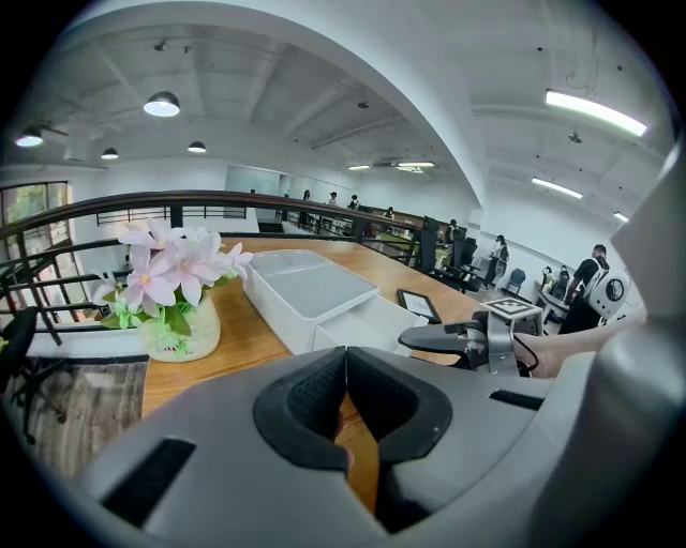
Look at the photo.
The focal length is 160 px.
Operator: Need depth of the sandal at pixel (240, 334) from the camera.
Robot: This photo doesn't show any sandal.
Operator: Which is closer to the camera if you compare point (483, 236) and the box at pixel (306, 287)?
Robot: The box at pixel (306, 287)
